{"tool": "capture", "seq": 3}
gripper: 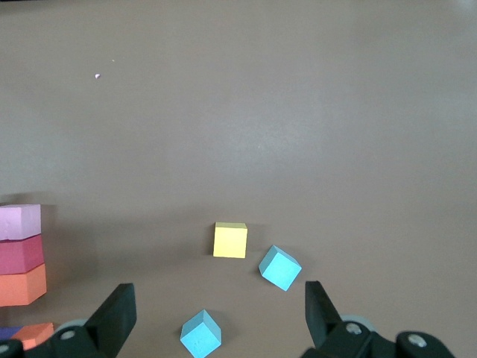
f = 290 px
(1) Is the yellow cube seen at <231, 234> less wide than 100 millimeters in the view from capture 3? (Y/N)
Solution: Y.
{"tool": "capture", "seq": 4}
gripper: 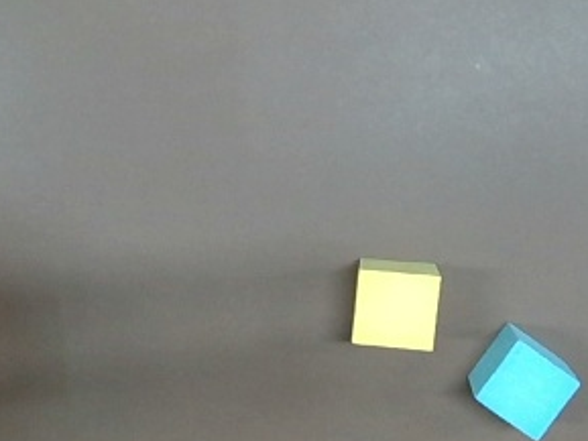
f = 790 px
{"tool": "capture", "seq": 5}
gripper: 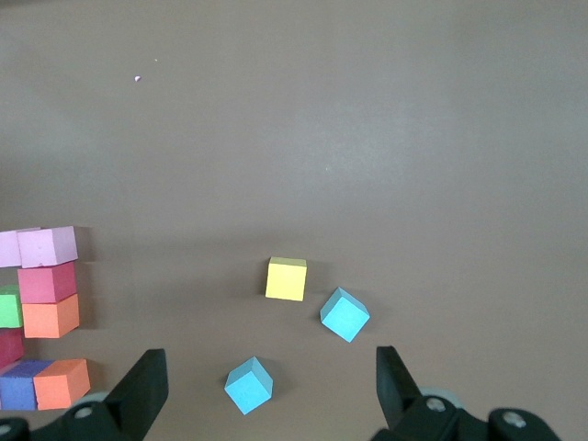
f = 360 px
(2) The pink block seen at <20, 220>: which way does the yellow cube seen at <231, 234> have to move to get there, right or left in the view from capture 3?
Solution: left
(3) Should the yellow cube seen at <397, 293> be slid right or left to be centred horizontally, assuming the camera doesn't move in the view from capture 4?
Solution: left
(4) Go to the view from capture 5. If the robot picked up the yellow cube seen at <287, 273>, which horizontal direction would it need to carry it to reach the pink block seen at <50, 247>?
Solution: left
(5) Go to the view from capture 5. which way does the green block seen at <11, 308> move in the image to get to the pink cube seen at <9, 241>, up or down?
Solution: up
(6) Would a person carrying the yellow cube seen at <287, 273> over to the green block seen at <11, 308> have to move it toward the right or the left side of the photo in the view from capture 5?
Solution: left
